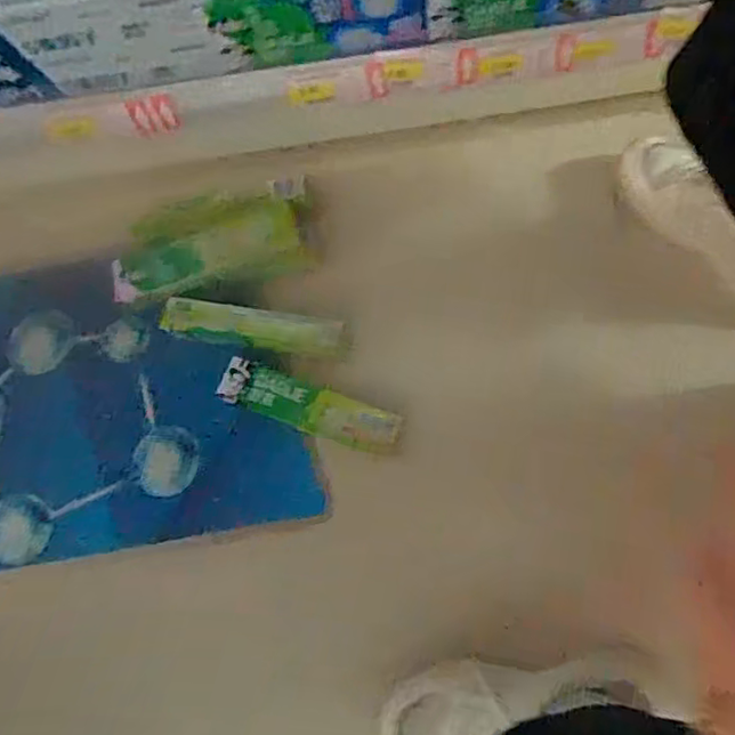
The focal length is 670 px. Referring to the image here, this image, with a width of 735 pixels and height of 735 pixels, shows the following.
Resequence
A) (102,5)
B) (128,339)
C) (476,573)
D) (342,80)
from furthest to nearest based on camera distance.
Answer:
(128,339) > (476,573) > (342,80) > (102,5)

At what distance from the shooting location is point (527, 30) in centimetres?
57.5

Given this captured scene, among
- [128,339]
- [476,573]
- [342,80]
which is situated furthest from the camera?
[128,339]

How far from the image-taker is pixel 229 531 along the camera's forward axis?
27.89 inches

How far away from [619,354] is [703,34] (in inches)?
13.39

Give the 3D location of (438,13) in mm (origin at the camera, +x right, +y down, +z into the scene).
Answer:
(63, -308, 552)

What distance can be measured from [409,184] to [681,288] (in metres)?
0.325

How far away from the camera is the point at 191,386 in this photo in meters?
0.756

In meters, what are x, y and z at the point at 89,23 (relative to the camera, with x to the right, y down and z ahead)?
(-0.217, -0.276, 0.554)

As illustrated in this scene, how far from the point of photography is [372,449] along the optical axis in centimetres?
67.1

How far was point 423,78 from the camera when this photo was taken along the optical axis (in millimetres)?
610

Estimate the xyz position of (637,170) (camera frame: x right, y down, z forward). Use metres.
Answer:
(0.299, -0.217, 0.684)

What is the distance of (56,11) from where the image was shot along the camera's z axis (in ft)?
1.779

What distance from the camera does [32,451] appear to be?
2.515ft

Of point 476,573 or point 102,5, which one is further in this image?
point 476,573

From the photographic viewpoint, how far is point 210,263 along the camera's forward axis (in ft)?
2.329

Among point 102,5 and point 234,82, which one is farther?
point 234,82

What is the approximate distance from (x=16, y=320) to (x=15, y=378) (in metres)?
0.063

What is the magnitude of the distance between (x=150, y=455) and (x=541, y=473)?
0.400 m

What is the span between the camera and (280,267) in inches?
28.28

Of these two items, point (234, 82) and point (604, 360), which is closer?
point (234, 82)

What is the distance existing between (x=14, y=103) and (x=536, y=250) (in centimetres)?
52.1

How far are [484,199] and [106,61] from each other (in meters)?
0.386
